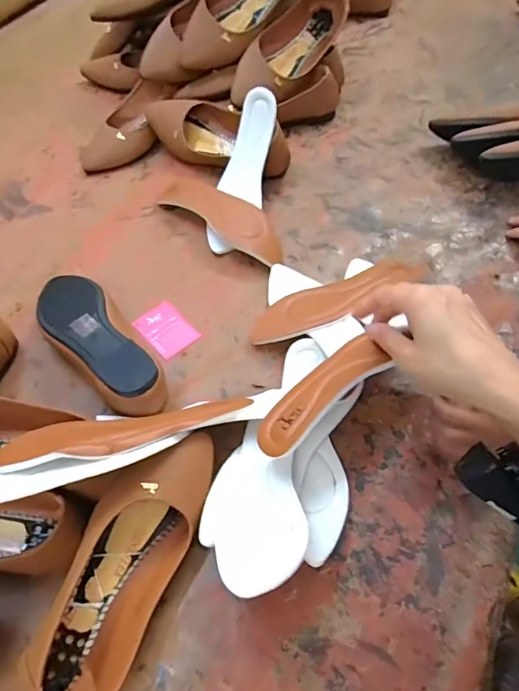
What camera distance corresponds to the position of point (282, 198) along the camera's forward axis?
2.243ft

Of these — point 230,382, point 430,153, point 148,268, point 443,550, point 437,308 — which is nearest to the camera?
point 437,308

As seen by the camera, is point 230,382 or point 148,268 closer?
point 230,382

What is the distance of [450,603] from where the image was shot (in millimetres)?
389

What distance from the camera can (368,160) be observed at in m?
0.72

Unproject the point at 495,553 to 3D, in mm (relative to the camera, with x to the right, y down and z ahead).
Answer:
(217, 192, 409)

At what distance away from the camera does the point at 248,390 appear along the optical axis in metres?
0.52

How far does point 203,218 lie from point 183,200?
0.05 meters

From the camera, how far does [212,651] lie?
379mm

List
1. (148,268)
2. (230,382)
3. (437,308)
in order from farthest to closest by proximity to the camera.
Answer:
1. (148,268)
2. (230,382)
3. (437,308)

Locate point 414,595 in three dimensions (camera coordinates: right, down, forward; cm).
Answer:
(13.7, 22.2, 39.4)

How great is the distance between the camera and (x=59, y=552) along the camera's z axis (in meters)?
0.39

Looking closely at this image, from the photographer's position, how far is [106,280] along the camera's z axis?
632 mm

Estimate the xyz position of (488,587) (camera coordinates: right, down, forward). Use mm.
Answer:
(204, 215, 394)

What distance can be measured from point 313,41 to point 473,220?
39.9cm

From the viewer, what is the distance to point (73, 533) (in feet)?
1.28

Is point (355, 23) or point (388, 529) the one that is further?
point (355, 23)

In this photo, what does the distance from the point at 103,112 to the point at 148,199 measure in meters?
0.23

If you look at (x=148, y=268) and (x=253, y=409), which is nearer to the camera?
(x=253, y=409)

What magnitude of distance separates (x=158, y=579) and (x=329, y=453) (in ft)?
0.65

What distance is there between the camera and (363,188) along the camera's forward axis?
697mm

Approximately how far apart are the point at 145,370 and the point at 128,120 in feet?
1.64

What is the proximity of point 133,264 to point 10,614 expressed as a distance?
427mm
